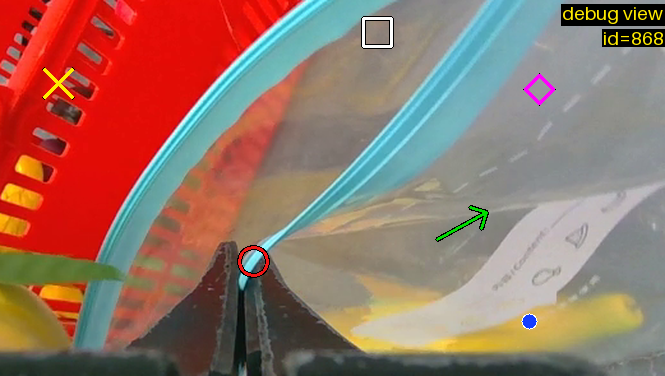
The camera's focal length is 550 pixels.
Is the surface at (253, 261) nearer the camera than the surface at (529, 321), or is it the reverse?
The surface at (253, 261).
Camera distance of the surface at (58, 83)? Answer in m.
0.245 m.
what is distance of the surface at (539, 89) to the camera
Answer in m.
0.381 m.
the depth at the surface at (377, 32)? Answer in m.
0.455 m.
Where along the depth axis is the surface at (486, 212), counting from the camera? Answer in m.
0.366 m.
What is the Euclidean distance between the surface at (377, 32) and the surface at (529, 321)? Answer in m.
0.246 m.
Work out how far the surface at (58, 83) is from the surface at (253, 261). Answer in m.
0.175 m.
